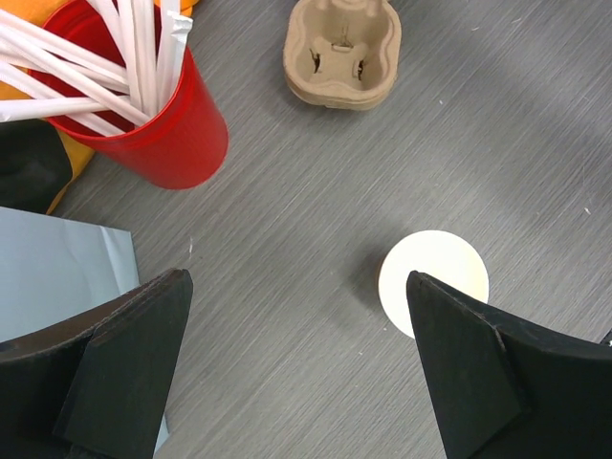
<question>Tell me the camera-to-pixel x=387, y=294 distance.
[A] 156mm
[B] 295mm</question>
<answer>[B] 295mm</answer>
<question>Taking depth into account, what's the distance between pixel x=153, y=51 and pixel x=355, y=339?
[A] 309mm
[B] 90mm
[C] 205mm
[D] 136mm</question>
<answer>[A] 309mm</answer>
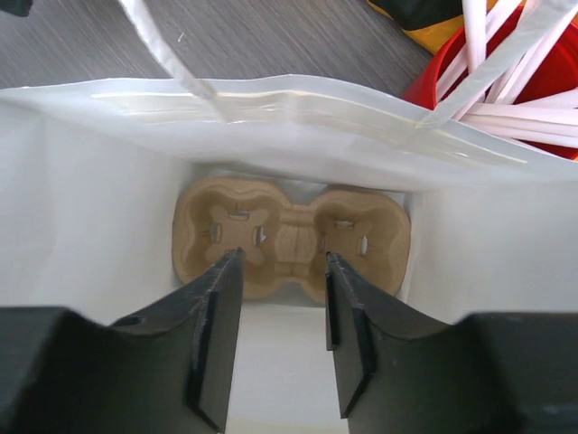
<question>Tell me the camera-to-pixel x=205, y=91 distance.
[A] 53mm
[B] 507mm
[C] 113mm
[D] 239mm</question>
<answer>[C] 113mm</answer>
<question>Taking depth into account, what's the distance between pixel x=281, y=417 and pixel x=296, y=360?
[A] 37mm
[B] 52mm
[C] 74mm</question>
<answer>[B] 52mm</answer>
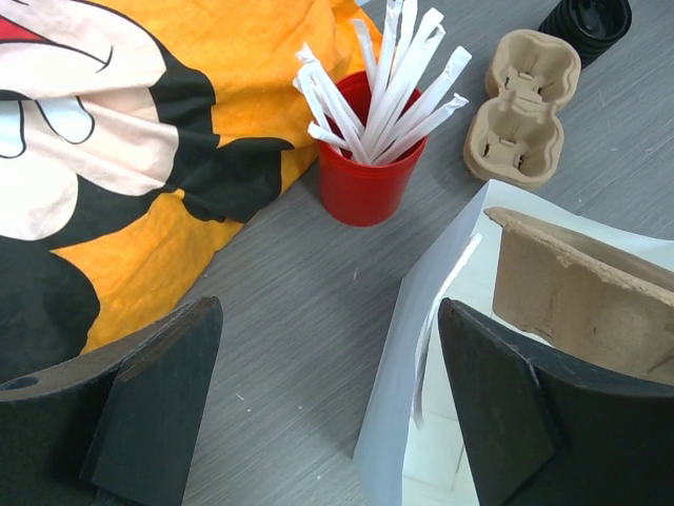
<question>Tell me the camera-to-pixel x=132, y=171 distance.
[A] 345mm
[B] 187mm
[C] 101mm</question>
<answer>[A] 345mm</answer>
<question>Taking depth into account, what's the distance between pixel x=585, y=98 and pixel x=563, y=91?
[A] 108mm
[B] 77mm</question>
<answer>[A] 108mm</answer>
